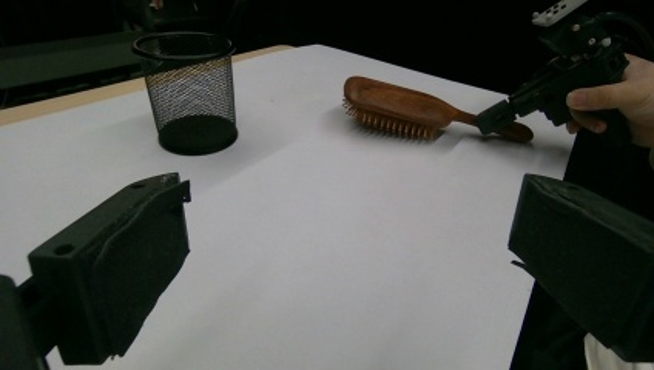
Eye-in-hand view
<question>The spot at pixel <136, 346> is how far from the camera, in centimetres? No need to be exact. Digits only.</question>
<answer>18</answer>
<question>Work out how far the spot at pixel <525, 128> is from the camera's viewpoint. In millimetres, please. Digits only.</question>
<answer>414</answer>
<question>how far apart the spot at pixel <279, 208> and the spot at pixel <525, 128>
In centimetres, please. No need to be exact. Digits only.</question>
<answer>33</answer>
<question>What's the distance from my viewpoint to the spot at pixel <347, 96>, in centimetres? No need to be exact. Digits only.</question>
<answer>40</answer>
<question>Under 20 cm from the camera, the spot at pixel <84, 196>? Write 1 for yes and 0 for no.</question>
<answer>0</answer>
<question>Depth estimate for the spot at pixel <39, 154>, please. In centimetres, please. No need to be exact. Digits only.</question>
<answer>32</answer>
